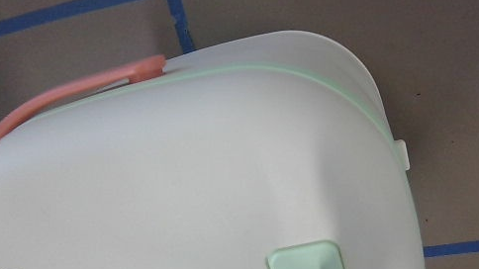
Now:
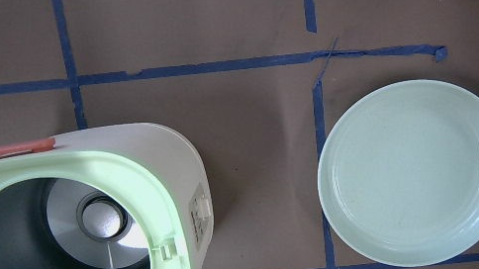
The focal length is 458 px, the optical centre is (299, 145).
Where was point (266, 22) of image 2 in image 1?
out of view
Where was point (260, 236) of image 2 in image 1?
[455, 192]
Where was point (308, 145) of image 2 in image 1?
out of view
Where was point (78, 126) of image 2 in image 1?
[183, 49]
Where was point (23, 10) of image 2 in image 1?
out of view
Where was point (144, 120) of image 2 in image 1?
[280, 27]
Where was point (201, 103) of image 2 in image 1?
out of view
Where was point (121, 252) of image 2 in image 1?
hidden
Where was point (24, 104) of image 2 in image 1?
[106, 26]
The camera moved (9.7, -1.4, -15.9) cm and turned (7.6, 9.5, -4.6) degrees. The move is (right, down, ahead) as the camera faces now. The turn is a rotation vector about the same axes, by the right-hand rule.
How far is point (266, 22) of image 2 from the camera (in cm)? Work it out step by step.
Same point in image 1: out of view, so can't triangulate
Depth by eye ≈ 45.1 cm
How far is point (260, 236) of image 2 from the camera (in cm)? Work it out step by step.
Same point in image 1: (455, 192)
Lens distortion: small
Without the rotation = (455, 192) rotated by (-7.6, -9.5, 4.6) degrees = (370, 261)
Shift in x = 370 − 260 = 110 px
Pixels from centre = 370 − 299 = 71 px
Depth = (focal length × move right − pixels from centre × move ahead) ÷ shift = (458 × 9.7 − 71 × (-15.9)) ÷ 110 = (4442.6 − (-1128.9)) ÷ 110 = 5571.5 ÷ 110 = 50.6 cm
